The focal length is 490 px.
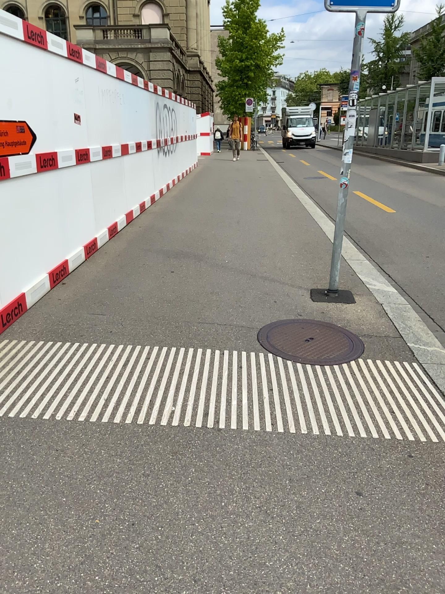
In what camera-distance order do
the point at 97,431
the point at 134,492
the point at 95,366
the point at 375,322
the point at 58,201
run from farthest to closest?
the point at 58,201 → the point at 375,322 → the point at 95,366 → the point at 97,431 → the point at 134,492

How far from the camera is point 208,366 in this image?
10.4 feet

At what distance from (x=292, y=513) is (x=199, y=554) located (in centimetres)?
43

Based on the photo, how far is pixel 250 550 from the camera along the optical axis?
180 cm

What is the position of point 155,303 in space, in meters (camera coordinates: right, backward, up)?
(-0.57, -4.15, -0.07)

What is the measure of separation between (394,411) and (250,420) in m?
0.81

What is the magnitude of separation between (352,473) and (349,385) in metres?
0.83

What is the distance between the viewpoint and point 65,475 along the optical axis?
2150 millimetres

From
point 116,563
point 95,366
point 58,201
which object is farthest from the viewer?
point 58,201

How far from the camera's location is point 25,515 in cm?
192

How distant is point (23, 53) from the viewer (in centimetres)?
388

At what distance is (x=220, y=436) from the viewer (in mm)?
2477

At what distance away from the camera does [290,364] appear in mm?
3256

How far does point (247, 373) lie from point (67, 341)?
1.30 metres

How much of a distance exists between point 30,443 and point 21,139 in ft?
7.73

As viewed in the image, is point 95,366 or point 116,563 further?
point 95,366

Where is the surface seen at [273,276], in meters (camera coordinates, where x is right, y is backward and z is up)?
(0.49, -4.87, 0.19)

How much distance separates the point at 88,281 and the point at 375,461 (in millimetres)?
3185

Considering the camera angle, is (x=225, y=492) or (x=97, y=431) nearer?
(x=225, y=492)

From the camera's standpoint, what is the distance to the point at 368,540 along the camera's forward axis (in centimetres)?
187

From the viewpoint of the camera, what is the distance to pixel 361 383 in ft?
9.96

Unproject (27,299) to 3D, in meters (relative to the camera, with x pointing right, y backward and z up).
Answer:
(-1.58, -4.00, -0.03)
